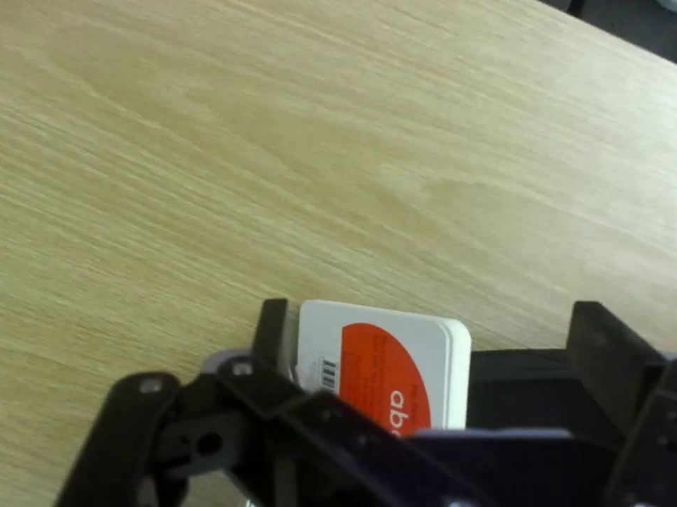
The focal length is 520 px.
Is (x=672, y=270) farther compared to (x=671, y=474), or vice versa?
(x=672, y=270)

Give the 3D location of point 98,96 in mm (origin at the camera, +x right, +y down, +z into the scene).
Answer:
(-135, -88, 290)

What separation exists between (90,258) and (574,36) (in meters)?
0.32

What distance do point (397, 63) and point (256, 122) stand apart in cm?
9.2

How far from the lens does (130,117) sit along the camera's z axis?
29.2 cm

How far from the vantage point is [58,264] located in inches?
11.16

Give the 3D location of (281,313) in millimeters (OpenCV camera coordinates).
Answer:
(-16, 17, 144)

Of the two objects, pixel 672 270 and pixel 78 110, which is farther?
pixel 672 270

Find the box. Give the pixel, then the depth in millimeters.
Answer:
(512, 394), 307 millimeters

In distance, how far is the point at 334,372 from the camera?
252mm

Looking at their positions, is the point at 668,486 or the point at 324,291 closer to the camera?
the point at 668,486

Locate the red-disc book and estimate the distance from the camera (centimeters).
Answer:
[378,367], 23.1 centimeters

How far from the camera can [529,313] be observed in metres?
0.31

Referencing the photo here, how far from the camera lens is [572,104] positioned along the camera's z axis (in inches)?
12.64

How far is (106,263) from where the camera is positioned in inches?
11.27

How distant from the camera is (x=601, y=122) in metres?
0.32

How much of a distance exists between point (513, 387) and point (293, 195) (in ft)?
0.57

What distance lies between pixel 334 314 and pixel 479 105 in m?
0.16

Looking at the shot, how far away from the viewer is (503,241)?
12.21 inches
